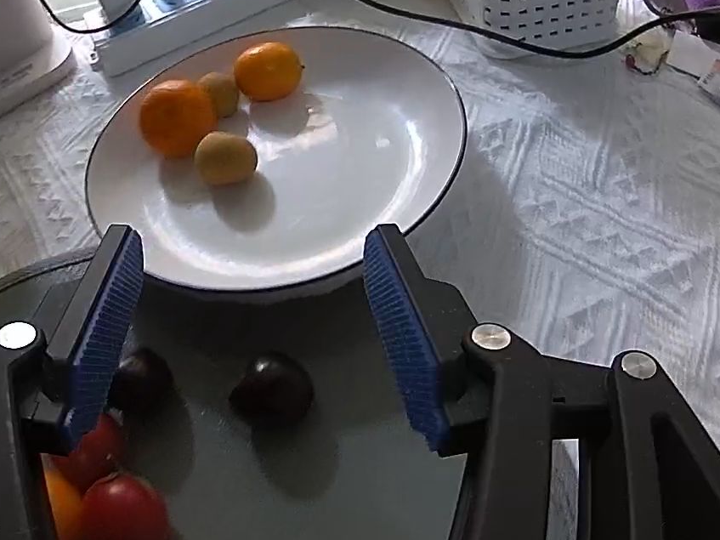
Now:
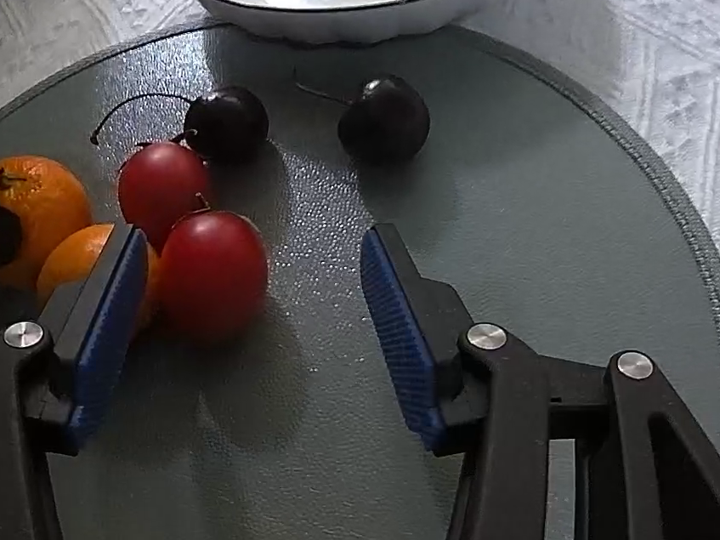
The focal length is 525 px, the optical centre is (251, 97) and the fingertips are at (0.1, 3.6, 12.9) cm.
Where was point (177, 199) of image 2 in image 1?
[94, 458]
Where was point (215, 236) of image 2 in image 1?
[122, 497]
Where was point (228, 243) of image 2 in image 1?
[132, 502]
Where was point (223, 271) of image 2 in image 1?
[129, 527]
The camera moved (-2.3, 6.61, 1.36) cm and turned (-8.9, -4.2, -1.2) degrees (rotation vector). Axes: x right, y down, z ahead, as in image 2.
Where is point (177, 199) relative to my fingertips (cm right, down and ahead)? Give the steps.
In image 1: (94, 458)
Lens distortion: too large to triangulate
Depth ≈ 14.3 cm
Right of the camera = (x − centre x) × depth / focal length = (177 − 251) × 14.3 / 525 = -2.0 cm
Down from the camera = (y − centre y) × depth / focal length = (199 − 97) × 14.3 / 525 = 2.8 cm
From the fingertips = (right, down, depth) − fingertips = (-2.0, 2.8, 14.3) − (0.1, 3.6, 12.9) = (-2.1, -0.8, 1.4) cm
Between the fingers? no
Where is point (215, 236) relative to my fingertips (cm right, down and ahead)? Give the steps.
In image 1: (122, 497)
Lens distortion: too large to triangulate
Depth ≈ 12.6 cm
Right of the camera = (x − centre x) × depth / focal length = (215 − 251) × 12.6 / 525 = -0.9 cm
Down from the camera = (y − centre y) × depth / focal length = (236 − 97) × 12.6 / 525 = 3.3 cm
From the fingertips = (right, down, depth) − fingertips = (-0.9, 3.3, 12.6) − (0.1, 3.6, 12.9) = (-1.0, -0.3, -0.3) cm
Between the fingers? yes
